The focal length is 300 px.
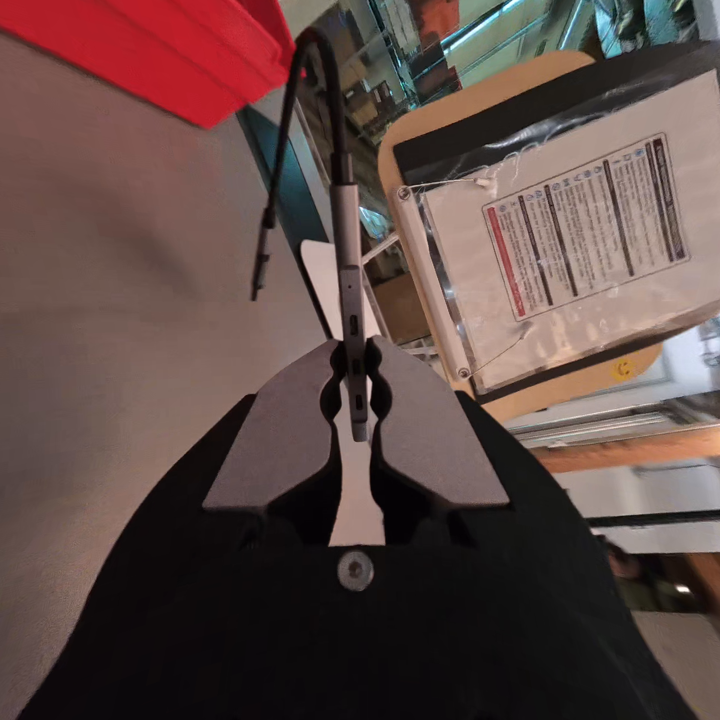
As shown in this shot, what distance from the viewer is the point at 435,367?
13.437 feet

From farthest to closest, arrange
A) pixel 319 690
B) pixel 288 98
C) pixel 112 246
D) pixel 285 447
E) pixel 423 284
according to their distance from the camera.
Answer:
pixel 423 284 > pixel 112 246 > pixel 288 98 > pixel 285 447 > pixel 319 690

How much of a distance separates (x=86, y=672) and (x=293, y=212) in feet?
1.361

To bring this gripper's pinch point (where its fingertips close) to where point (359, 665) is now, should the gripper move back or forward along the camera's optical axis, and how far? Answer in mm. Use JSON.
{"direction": "back", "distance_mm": 105}

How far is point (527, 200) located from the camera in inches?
12.13

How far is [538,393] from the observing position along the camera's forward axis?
0.341 metres

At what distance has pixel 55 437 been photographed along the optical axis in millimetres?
133

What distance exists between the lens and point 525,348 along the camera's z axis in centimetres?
33.1

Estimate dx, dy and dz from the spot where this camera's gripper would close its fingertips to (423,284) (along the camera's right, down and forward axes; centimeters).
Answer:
(6.7, -7.2, 16.9)

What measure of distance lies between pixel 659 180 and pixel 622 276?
0.306ft

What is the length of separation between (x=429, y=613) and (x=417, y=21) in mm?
4288

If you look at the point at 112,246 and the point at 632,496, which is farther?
the point at 632,496

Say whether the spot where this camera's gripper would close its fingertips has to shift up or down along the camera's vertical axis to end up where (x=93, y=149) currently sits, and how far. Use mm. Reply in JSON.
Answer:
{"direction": "up", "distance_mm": 121}

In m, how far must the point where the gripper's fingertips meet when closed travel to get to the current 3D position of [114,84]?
0.250

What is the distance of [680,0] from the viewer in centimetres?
206.7

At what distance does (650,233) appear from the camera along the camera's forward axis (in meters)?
0.305

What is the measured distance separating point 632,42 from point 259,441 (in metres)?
4.795

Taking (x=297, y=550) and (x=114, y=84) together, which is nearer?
(x=297, y=550)

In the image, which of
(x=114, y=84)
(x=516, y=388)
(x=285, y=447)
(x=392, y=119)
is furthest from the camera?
(x=392, y=119)

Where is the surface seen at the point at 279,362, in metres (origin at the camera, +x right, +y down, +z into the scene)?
(-0.075, 0.002, 0.279)

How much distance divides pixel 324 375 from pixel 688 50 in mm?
464

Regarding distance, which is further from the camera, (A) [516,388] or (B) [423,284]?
(A) [516,388]

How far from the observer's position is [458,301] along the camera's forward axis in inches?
12.65

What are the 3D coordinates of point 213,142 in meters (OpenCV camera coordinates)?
(-0.137, -0.203, 0.282)

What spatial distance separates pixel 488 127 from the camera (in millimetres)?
300

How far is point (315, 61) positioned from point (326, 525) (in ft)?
12.784

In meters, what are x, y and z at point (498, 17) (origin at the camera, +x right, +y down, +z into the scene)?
(1.782, -4.417, 3.895)
